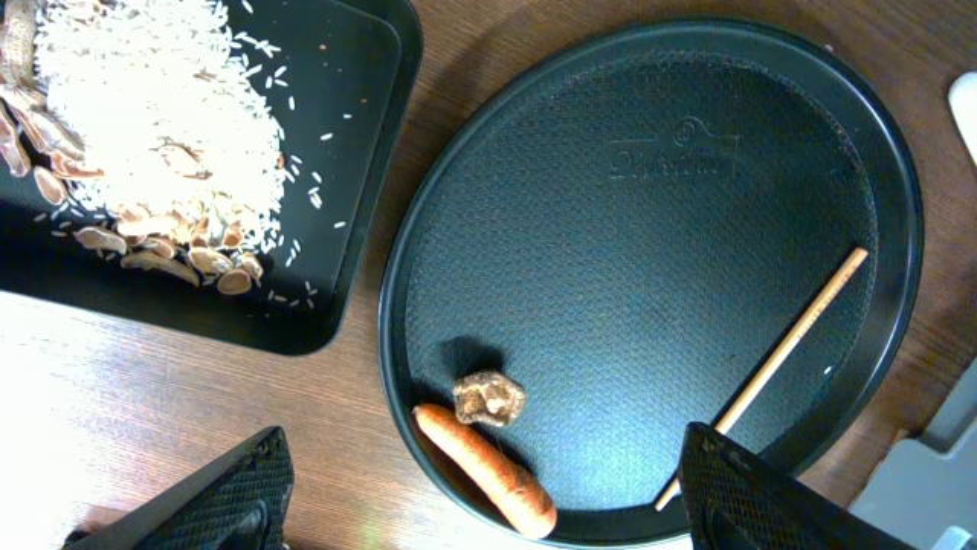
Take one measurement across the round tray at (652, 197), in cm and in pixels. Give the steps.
True size ~ 36.1 cm
Opposite edges: (392, 413), (904, 144)
Apparent size = sqrt((904 - 392)**2 + (413 - 144)**2) = 578 px
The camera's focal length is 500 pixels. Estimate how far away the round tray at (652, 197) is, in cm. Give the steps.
Depth = focal length * true size / apparent size = 500 * 36.1 / 578 = 31.2 cm
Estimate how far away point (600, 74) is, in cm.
27.7
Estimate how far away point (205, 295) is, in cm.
27.6
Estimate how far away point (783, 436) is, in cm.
38.4
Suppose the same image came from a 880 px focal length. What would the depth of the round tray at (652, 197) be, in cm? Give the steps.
Depth = focal length * true size / apparent size = 880 * 36.1 / 578 = 55.0 cm
